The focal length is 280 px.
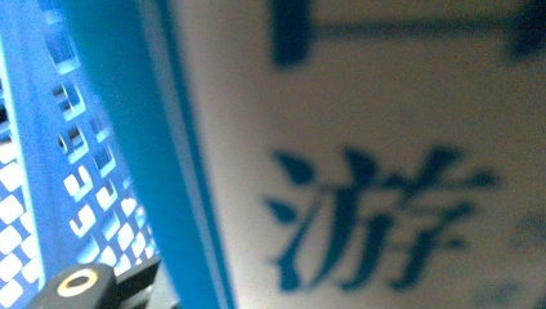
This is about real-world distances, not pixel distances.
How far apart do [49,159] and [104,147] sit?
3.1 cm

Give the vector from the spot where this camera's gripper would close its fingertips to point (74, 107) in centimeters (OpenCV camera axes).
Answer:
(-9.6, -2.7, 1.0)

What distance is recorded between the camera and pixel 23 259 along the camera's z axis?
186 millimetres

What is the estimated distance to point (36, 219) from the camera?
11.2cm

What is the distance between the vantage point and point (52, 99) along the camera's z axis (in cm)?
11.2

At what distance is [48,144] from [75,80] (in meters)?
0.030

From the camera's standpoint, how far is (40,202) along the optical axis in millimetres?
113

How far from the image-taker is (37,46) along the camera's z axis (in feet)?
0.340

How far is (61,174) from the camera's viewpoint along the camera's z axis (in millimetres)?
120

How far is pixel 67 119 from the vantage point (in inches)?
4.72

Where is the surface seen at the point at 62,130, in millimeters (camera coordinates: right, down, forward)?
(-89, -10, 118)

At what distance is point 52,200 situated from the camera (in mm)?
118

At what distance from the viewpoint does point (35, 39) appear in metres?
0.102

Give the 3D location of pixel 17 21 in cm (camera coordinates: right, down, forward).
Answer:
(-8.8, -4.6, 9.6)

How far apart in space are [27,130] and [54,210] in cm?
3.6

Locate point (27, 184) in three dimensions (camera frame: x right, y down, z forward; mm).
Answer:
(-94, 12, 107)

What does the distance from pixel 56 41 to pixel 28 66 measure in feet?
0.052

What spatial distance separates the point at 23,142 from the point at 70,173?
0.025 m

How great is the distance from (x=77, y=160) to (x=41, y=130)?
0.073 feet
